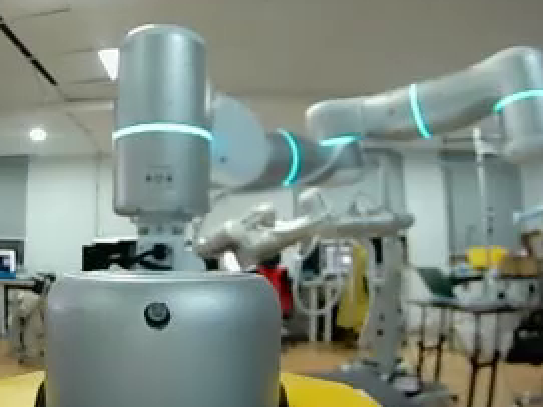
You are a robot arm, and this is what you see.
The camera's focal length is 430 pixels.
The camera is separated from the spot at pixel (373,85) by 4011 millimeters.
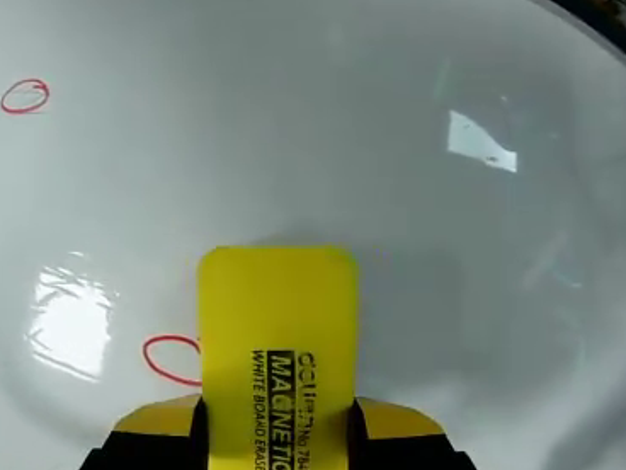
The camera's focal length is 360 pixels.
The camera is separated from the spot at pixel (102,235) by 131 millimeters.
